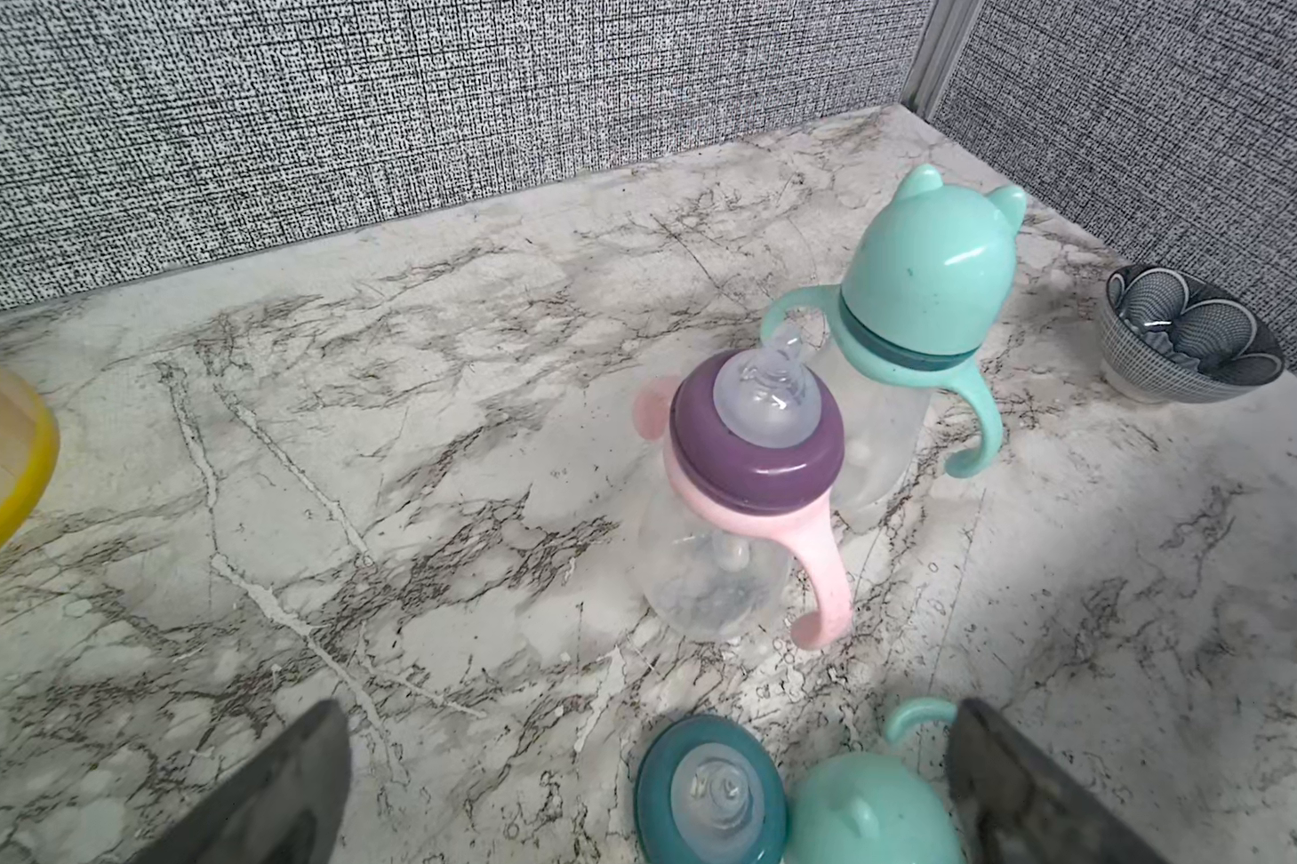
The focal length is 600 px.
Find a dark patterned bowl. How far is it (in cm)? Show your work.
Pixel: (1152, 310)
Endpoints: (1100, 333), (1271, 333)
Span in pixels = 1271 − 1100 = 171 px
True span ≈ 12.1 cm
Depth = focal length × true span ÷ span in pixels = 600 × 12.1 ÷ 171 = 42.5 cm
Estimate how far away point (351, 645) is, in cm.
28.5
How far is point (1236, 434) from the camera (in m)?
0.427
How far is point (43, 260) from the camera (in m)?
0.404
